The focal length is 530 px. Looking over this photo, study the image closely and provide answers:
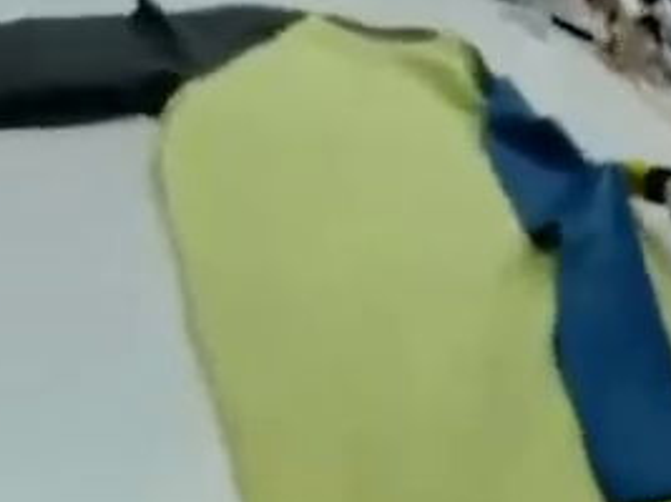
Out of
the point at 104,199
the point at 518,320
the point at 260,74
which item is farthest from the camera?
the point at 260,74

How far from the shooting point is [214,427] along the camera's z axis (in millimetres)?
136

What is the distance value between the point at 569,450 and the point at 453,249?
106 mm

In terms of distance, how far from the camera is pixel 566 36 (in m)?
1.378

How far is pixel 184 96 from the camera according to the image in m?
0.251

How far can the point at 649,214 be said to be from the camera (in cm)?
44.3

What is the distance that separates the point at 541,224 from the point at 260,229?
170 mm

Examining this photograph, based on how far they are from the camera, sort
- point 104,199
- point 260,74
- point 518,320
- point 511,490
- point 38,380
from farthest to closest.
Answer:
point 260,74
point 518,320
point 104,199
point 511,490
point 38,380

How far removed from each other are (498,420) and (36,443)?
14.8 centimetres

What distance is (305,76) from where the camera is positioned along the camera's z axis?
322 mm

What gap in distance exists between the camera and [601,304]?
253 mm

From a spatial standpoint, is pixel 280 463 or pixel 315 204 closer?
pixel 280 463

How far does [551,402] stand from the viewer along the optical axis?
19.1 cm

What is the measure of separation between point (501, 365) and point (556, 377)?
0.029 meters

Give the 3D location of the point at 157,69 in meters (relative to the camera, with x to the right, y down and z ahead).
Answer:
(-0.094, -0.097, 0.257)

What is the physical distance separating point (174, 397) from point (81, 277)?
52mm

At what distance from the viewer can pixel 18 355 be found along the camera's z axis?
129mm

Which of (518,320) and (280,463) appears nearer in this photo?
(280,463)

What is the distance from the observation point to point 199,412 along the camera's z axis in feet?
0.450

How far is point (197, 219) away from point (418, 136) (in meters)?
0.171

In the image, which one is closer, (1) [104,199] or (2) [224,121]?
(1) [104,199]

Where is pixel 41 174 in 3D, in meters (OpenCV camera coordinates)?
(-0.114, -0.034, 0.183)

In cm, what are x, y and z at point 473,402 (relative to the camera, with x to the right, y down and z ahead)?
(4.8, 5.2, 17.6)
